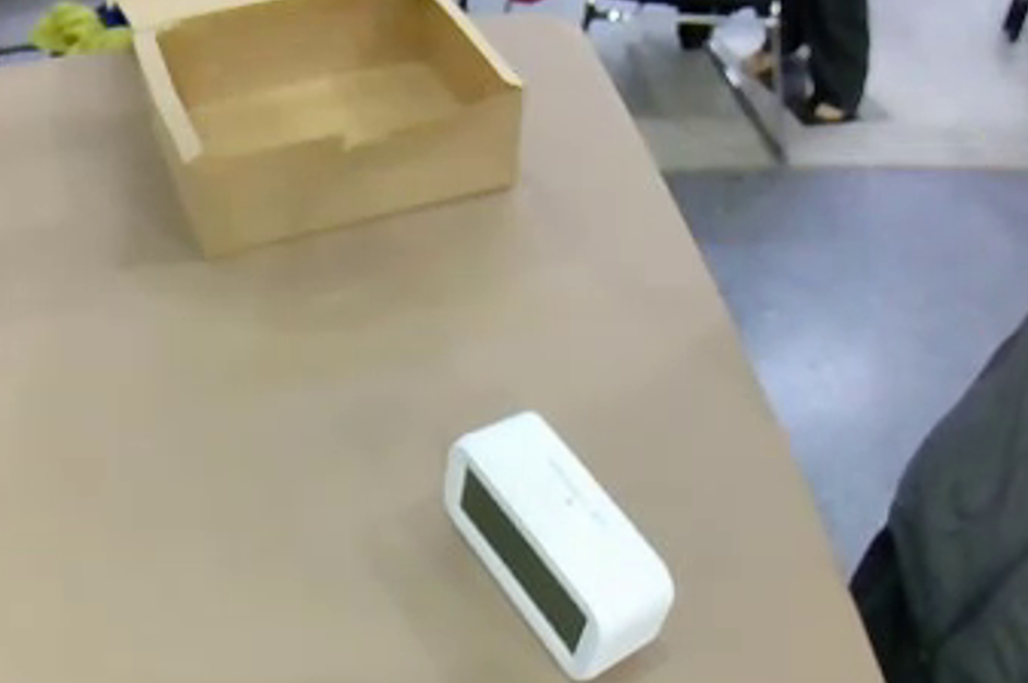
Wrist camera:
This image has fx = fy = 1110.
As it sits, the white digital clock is 0.072 metres tall.
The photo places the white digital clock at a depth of 0.522 metres.
